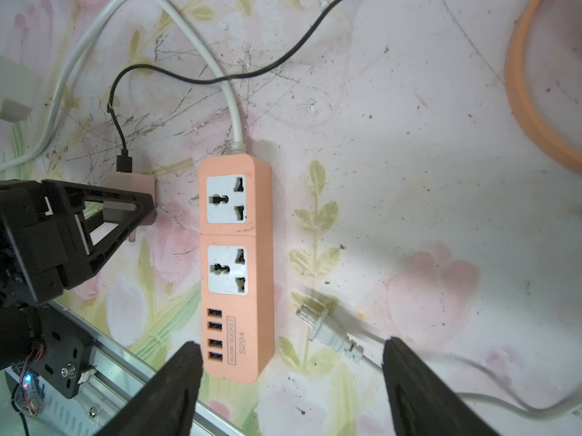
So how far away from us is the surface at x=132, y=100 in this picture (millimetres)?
249 millimetres
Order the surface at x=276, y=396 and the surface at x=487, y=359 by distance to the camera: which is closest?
The surface at x=487, y=359
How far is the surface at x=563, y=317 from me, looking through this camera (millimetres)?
149 millimetres
